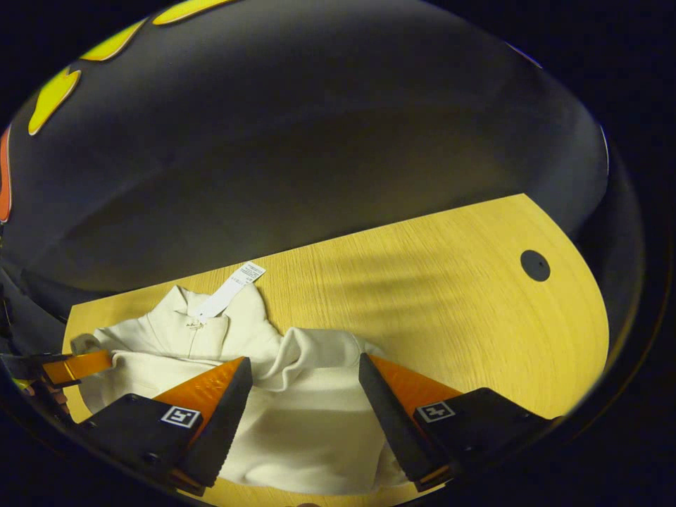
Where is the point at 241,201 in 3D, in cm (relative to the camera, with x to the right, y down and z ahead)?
(-11.5, -7.3, 24.9)

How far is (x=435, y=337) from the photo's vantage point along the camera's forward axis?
0.224m

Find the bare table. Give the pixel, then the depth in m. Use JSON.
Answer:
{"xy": [450, 296], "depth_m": 0.257}

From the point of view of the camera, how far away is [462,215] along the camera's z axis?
1.153ft

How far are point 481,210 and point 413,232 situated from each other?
0.162 m

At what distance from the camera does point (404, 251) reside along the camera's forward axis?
1.033 feet

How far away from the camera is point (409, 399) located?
0.287ft

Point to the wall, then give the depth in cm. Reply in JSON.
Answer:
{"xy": [302, 141], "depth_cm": 20.7}

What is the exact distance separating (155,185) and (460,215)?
0.455 meters

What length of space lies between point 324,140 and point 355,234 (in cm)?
17.5

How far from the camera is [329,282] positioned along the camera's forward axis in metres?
0.294

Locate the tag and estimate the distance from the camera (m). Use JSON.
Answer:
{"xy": [232, 289], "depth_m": 0.291}

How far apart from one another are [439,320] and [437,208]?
0.213 m

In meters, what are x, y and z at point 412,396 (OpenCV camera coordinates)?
(0.042, 0.082, 0.090)

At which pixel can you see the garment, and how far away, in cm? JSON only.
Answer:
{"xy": [302, 415], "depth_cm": 16.6}

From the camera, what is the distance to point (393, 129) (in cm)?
21.5

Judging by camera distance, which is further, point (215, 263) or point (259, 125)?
point (215, 263)

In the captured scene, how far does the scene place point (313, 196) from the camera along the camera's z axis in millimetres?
273

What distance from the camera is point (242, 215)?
26.6 cm

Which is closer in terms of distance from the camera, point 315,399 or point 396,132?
point 315,399

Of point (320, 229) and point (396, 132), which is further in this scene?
point (320, 229)
